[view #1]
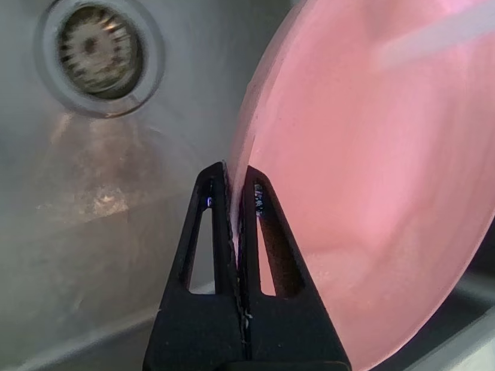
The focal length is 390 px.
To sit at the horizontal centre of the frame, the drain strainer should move right.
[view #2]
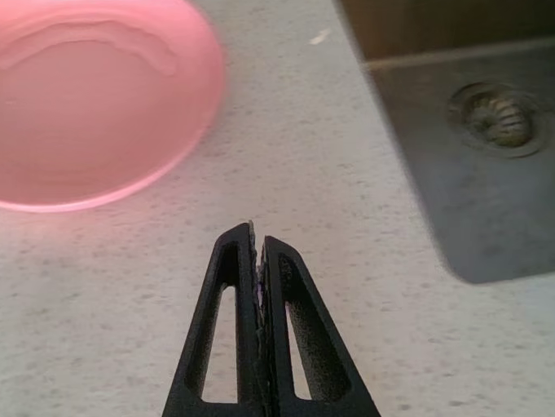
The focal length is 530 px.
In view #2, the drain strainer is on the right.
